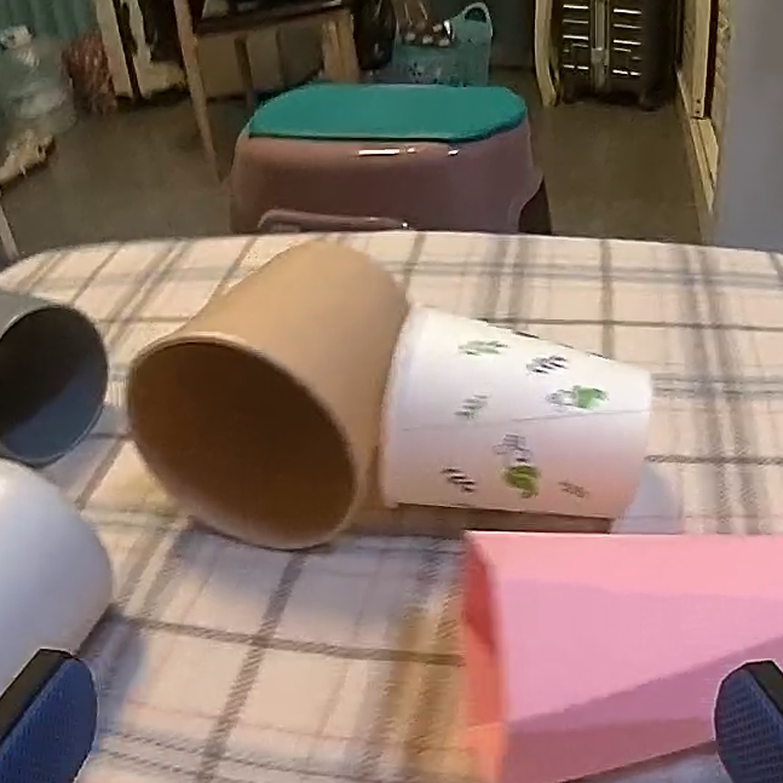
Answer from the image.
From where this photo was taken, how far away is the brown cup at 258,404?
11.9 in
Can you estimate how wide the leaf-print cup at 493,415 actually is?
2.2 in
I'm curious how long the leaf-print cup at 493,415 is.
3.2 in
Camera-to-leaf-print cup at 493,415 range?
9.0 in
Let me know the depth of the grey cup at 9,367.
13.3 in
